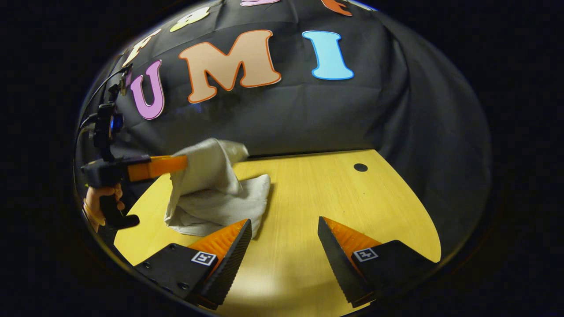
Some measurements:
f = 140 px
the surface at x=263, y=55 vs the surface at x=374, y=115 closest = The surface at x=263, y=55.
depth at the surface at x=182, y=97 = 43 centimetres.
extra camera distance the surface at x=232, y=118 compared to the surface at x=263, y=182 = 11 centimetres.
range to the surface at x=386, y=228 = 24 centimetres.
3D dist the surface at x=263, y=55 to the surface at x=232, y=118 = 31 centimetres.
